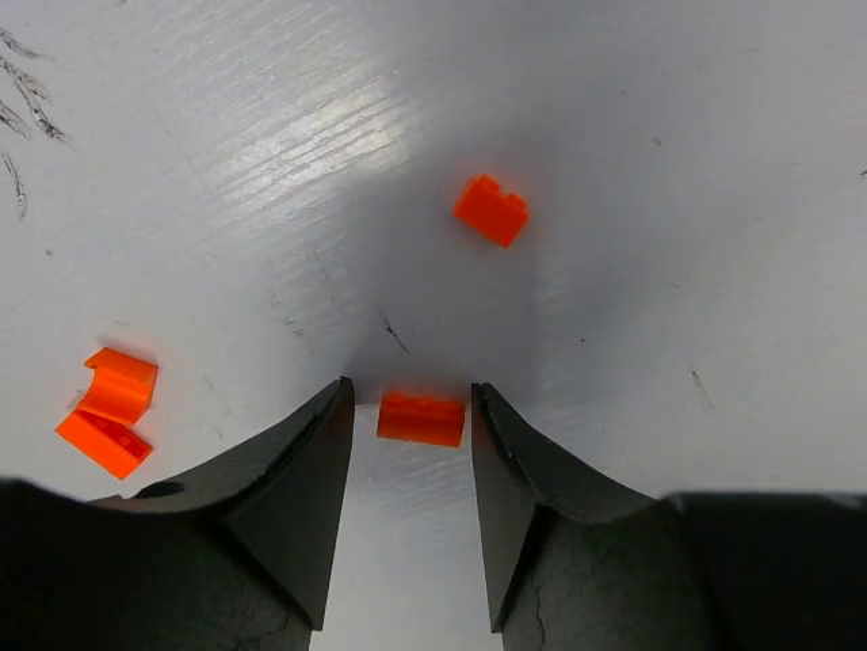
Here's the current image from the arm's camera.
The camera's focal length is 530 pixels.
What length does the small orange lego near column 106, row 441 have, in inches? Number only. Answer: 0.9
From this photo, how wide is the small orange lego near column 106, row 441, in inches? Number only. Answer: 0.5
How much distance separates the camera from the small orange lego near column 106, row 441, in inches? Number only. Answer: 6.0
